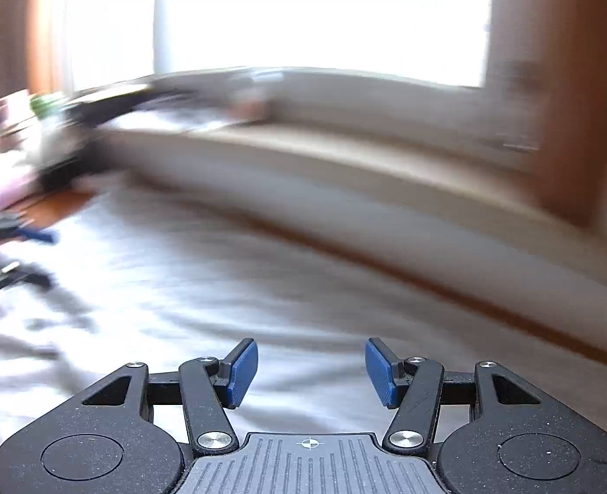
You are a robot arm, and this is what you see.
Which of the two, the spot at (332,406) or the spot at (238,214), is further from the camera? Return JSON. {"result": "spot at (238,214)"}
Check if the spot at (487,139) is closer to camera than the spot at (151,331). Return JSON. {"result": false}
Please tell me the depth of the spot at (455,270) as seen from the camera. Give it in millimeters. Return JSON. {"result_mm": 293}
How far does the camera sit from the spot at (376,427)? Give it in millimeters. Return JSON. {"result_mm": 153}
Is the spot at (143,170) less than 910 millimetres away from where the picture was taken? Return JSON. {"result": true}
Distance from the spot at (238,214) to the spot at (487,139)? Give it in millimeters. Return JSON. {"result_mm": 312}
